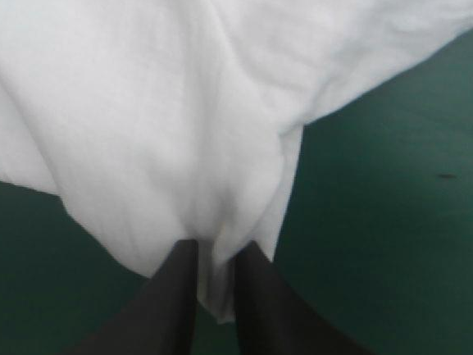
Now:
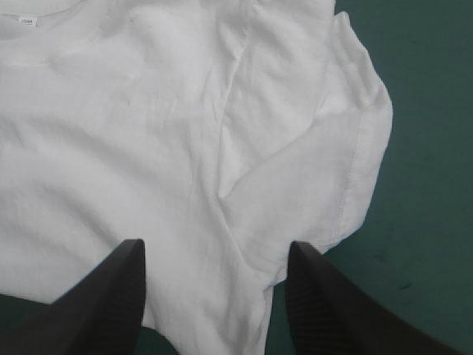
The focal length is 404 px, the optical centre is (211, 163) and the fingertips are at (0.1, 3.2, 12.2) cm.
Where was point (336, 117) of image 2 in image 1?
out of view
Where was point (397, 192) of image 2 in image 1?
out of view
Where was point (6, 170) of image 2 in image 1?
out of view
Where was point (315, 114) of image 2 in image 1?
out of view
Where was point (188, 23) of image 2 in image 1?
out of view
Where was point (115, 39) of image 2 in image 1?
out of view
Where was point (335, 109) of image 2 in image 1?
out of view
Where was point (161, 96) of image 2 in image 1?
out of view
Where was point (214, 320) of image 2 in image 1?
[168, 194]
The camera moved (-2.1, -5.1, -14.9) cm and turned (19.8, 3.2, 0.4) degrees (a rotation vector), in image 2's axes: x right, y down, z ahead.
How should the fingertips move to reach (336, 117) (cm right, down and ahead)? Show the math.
In image 1: out of view, so can't triangulate
Estimated depth ≈ 26.6 cm
Right of the camera = (x - centre x) · depth / focal length = (336 - 211) · 26.6 / 404 = 8.2 cm
Down from the camera = (y - centre y) · depth / focal length = (117 - 163) · 26.6 / 404 = -3.0 cm
Offset = (right, down, depth) - fingertips = (8.2, -3.0, 26.6) - (0.1, 3.2, 12.2) = (8.1, -6.2, 14.4) cm
If I closed now, would that point be between the fingertips? no
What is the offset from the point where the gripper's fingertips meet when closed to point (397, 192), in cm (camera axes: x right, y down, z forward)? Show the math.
In image 1: out of view, so can't triangulate
Estimated depth ≈ 25.5 cm
Right of the camera = (x - centre x) · depth / focal length = (397 - 211) · 25.5 / 404 = 11.7 cm
Down from the camera = (y - centre y) · depth / focal length = (192 - 163) · 25.5 / 404 = 1.8 cm
Offset = (right, down, depth) - fingertips = (11.7, 1.8, 25.5) - (0.1, 3.2, 12.2) = (11.6, -1.4, 13.3) cm
If I closed now, would that point be between the fingertips? no
